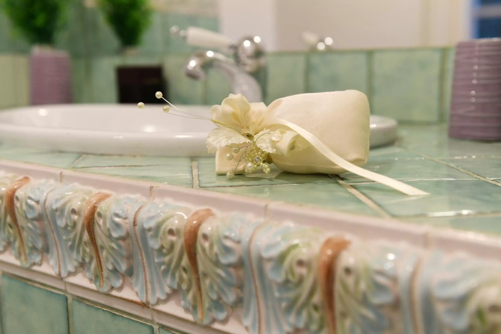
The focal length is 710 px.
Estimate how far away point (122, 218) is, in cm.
47.7
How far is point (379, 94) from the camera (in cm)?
89.7
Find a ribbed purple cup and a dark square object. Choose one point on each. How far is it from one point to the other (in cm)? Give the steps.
Ribbed purple cup: at (49, 76), depth ≈ 113.2 cm
Dark square object: at (140, 84), depth ≈ 107.6 cm
Difference in the image plane ≈ 15.5 cm
Depth difference = 113.2 - 107.6 = 5.6 cm
Straight-line distance = √(difference in the image plane² + depth difference²) = √(15.5² + 5.6²) = 16.5 cm
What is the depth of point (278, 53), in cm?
95.8
